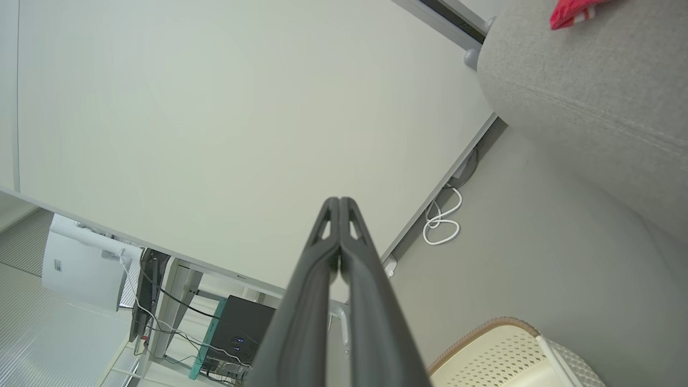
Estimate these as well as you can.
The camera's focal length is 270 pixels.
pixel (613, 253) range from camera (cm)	41.7
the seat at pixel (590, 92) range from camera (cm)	20.4
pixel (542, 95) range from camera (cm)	26.3
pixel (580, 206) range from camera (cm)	49.3
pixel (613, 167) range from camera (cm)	20.8
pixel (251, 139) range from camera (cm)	71.8
